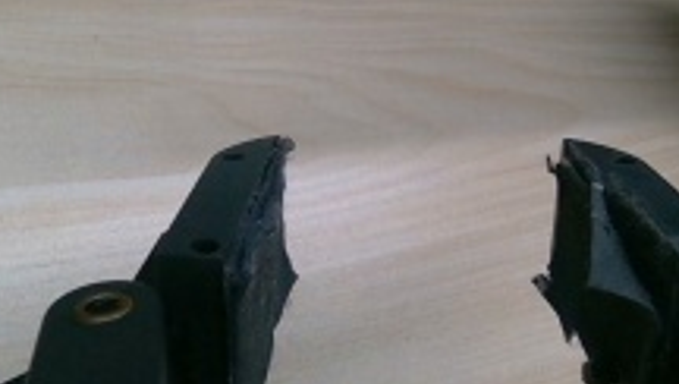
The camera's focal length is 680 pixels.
camera-to-pixel (636, 291) distance	8.0 cm
pixel (476, 366) distance from viewpoint	16.0 cm
pixel (234, 20) range from camera	19.8 cm
pixel (328, 247) / pixel (473, 48) distance	9.6 cm
